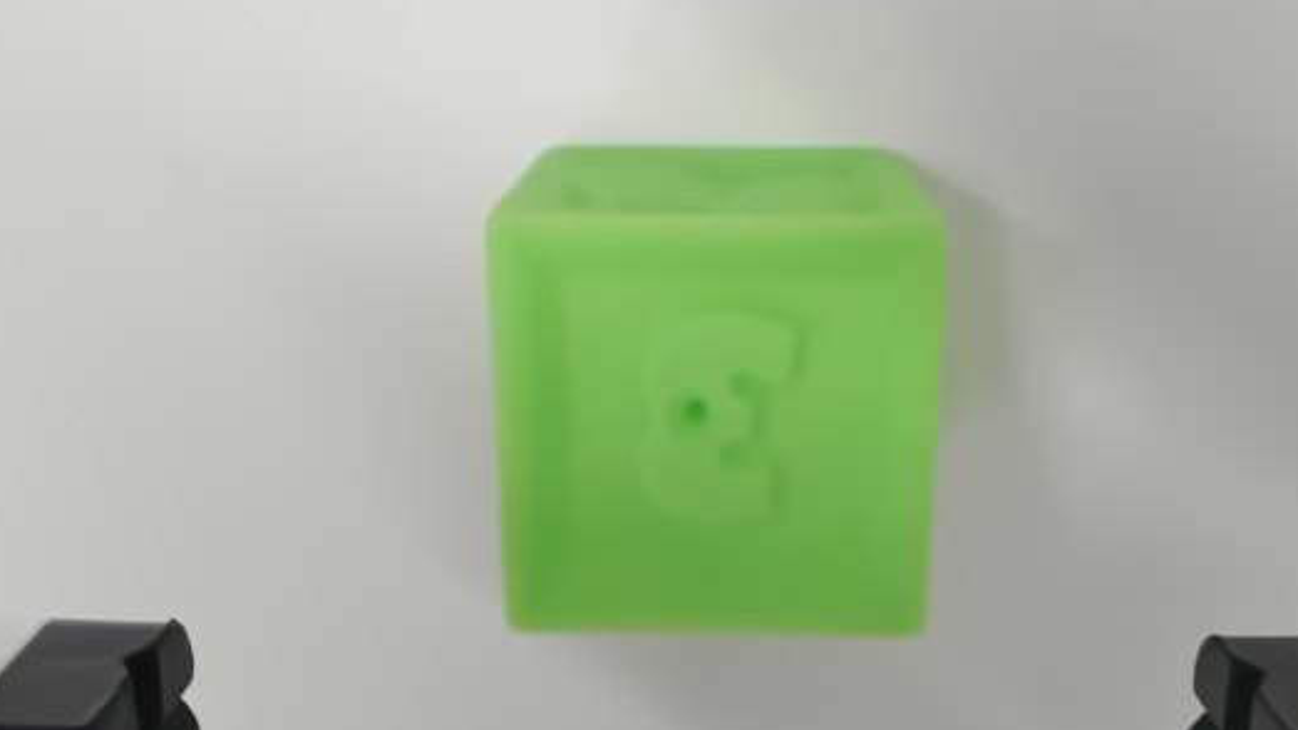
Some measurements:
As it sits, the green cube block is 0.052 meters tall.
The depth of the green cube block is 0.155 meters.
